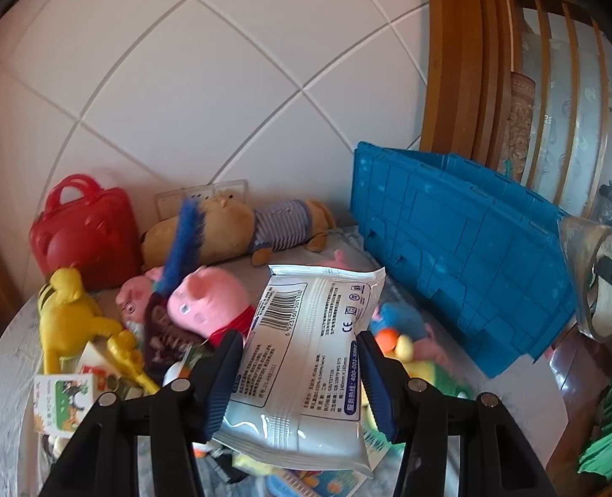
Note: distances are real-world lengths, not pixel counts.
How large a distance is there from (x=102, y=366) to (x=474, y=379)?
0.654 meters

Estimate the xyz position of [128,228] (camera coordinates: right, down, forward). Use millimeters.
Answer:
(-409, -54, 494)

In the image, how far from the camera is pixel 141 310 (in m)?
0.405

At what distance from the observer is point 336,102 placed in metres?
0.664

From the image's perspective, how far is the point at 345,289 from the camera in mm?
134

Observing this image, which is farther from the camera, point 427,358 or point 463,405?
point 427,358

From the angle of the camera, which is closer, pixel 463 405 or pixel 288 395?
pixel 463 405

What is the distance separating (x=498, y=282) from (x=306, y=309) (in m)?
0.344

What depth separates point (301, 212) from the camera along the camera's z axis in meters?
0.659

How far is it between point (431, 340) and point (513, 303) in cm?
15.2

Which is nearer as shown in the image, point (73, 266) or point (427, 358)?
point (427, 358)

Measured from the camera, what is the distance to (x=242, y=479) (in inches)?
8.82

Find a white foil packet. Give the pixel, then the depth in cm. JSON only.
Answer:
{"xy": [303, 363], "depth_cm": 10.1}

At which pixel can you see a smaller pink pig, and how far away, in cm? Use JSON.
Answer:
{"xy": [135, 298], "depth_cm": 40.9}

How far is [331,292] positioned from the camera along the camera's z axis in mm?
133

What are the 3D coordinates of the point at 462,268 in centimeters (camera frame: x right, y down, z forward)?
(26.0, 2.8, 37.0)

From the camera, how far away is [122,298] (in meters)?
0.392

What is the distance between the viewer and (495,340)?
340mm

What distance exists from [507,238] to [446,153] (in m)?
0.631
